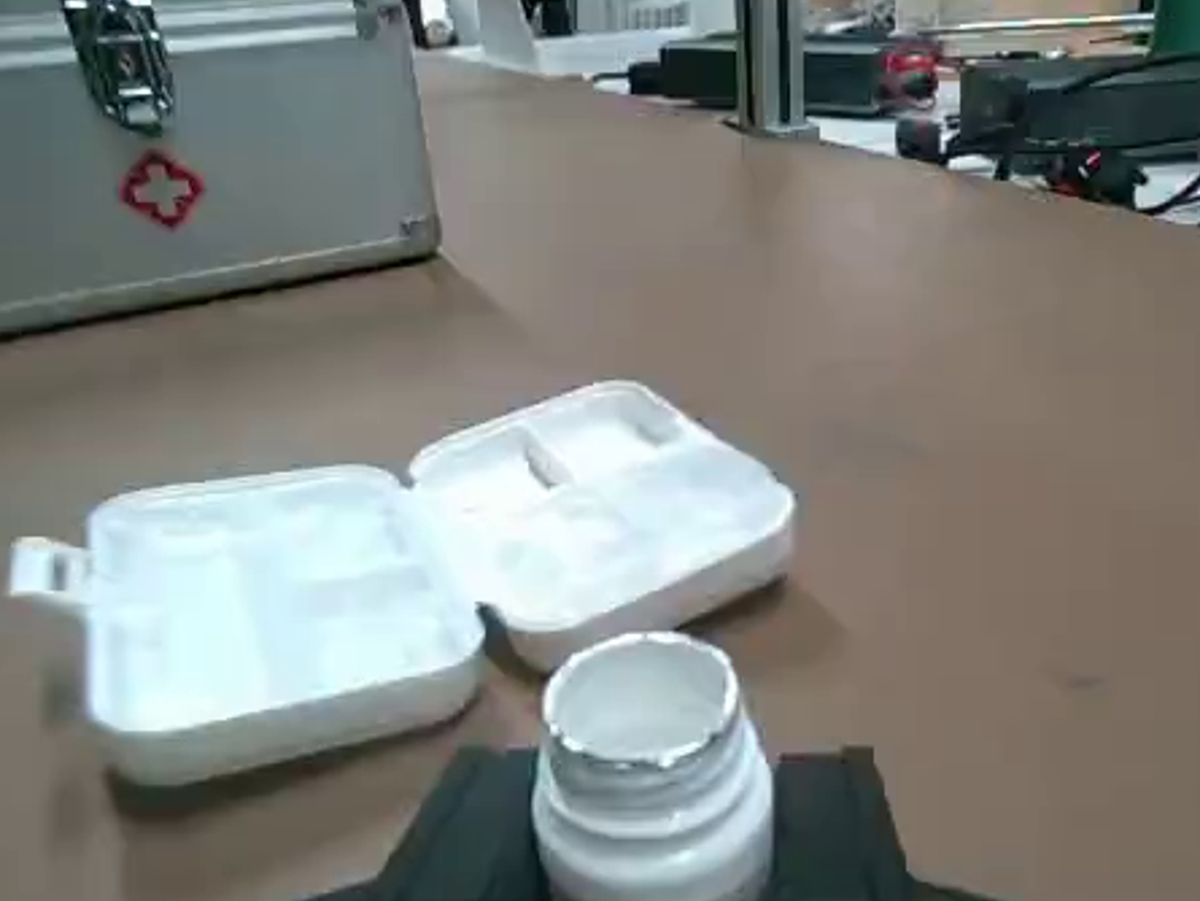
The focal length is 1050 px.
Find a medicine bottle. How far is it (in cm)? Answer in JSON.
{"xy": [648, 869], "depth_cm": 12.2}
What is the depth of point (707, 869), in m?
0.12
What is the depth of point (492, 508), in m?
0.28
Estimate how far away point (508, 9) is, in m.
1.40
